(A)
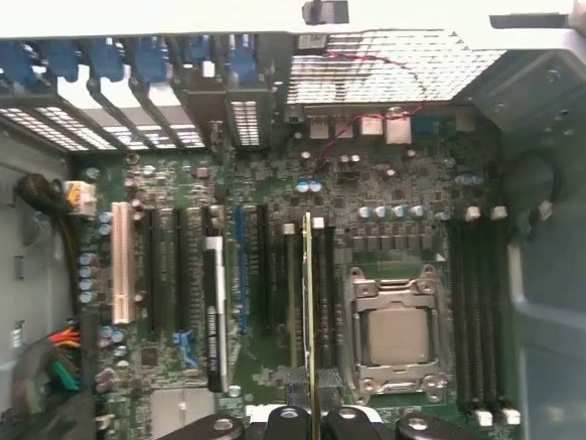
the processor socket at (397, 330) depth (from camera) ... 29.1 centimeters
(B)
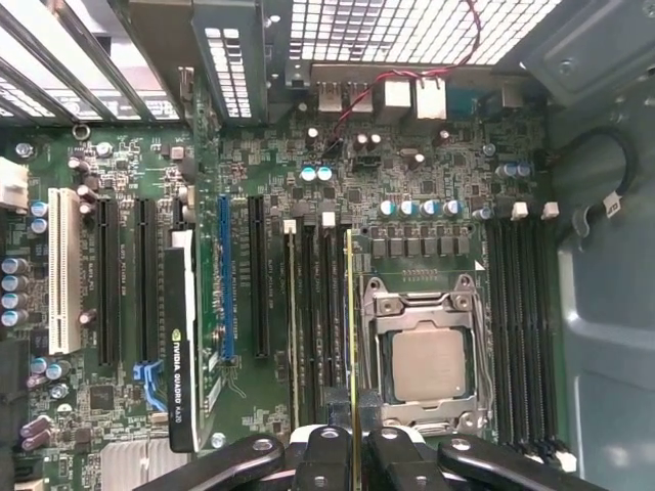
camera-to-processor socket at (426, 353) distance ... 23.5 centimeters
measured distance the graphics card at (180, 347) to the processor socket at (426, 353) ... 14.0 centimeters
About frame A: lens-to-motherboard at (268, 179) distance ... 30.3 centimeters
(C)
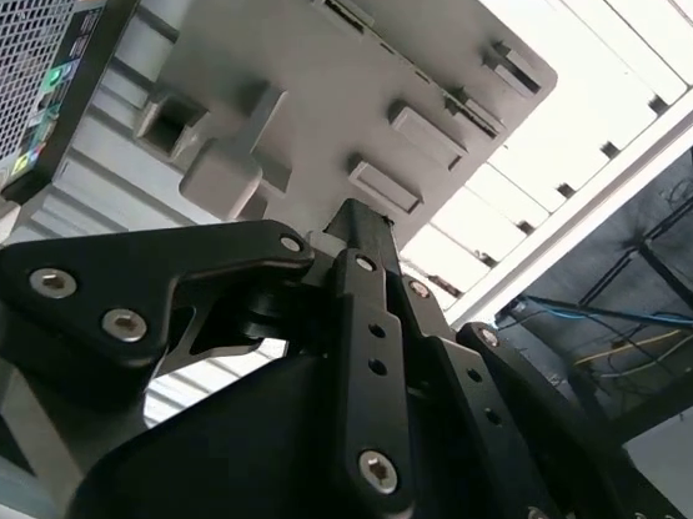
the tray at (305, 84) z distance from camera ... 32.8 centimeters
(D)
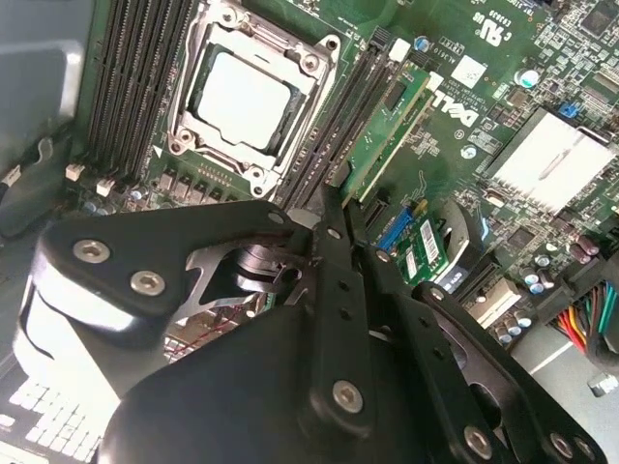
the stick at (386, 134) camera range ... 15.4 centimeters
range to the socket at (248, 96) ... 20.4 centimeters
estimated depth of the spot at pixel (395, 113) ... 15.4 centimeters
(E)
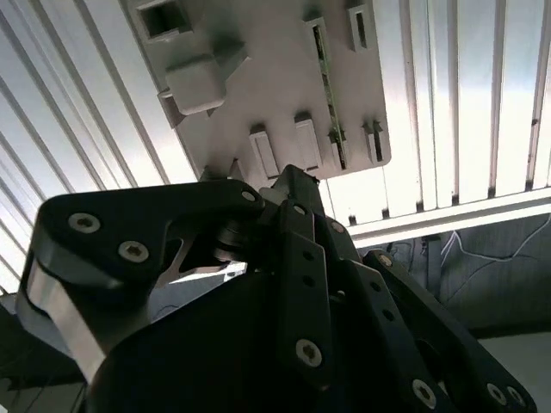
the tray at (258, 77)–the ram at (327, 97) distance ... 6.9 centimeters
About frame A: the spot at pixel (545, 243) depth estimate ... 27.3 centimeters
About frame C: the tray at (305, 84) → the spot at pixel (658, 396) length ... 161.2 centimeters
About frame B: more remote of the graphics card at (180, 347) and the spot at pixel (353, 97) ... the spot at pixel (353, 97)
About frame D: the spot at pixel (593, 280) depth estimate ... 21.5 centimeters
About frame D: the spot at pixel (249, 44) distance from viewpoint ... 19.3 centimeters
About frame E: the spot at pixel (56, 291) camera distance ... 7.3 centimeters
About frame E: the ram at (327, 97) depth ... 33.2 centimeters
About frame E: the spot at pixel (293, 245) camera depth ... 9.7 centimeters
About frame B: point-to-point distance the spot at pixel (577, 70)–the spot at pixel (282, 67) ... 14.2 centimeters
